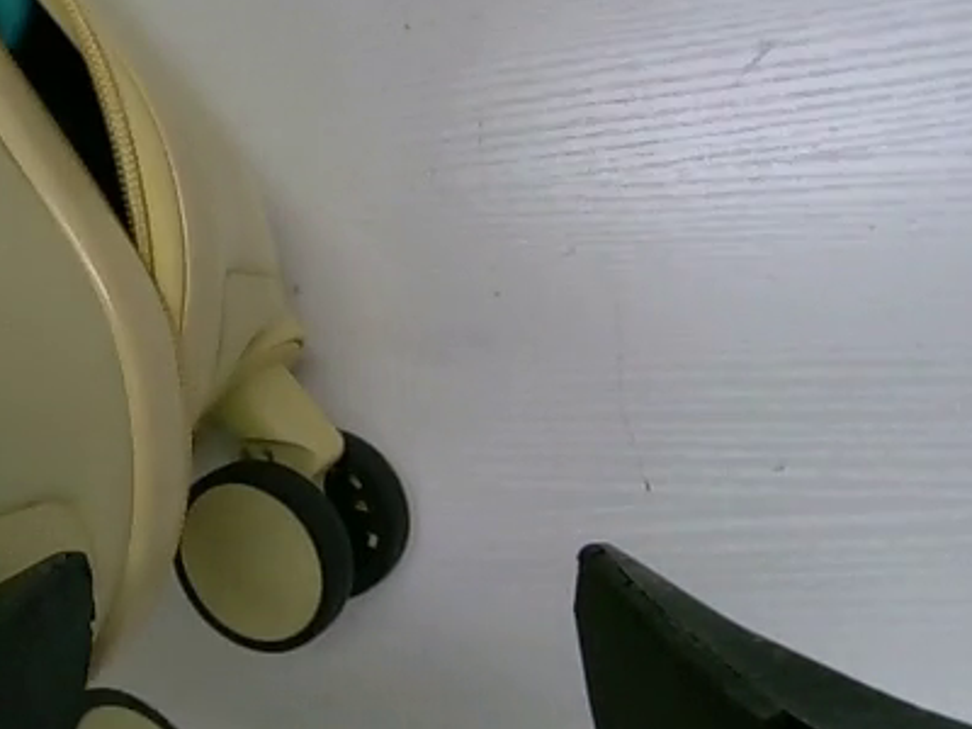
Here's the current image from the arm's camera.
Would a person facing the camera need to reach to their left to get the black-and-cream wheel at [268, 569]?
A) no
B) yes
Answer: A) no
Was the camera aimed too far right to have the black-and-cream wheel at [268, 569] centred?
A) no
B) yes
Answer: B) yes
